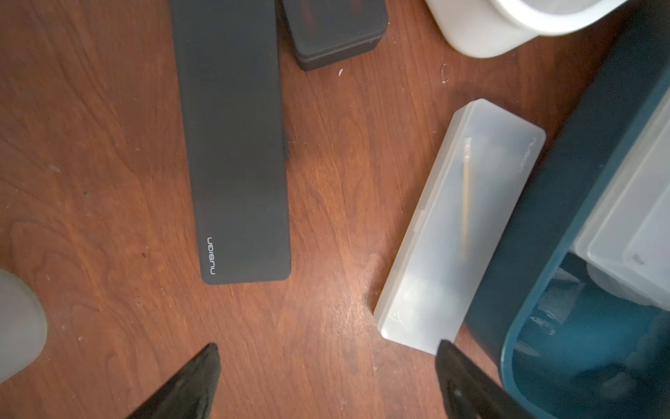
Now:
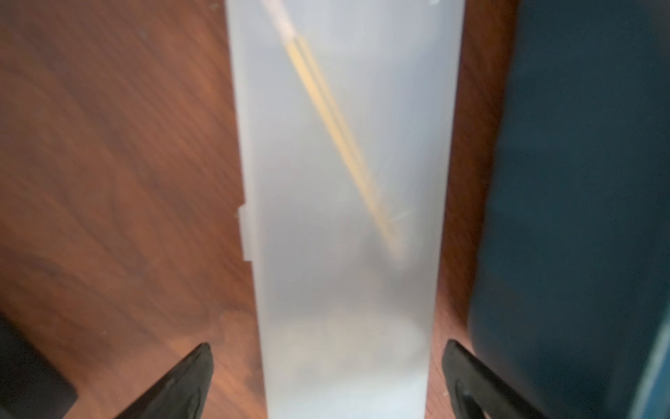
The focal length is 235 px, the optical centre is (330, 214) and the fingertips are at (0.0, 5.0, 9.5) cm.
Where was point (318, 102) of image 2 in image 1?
[465, 195]
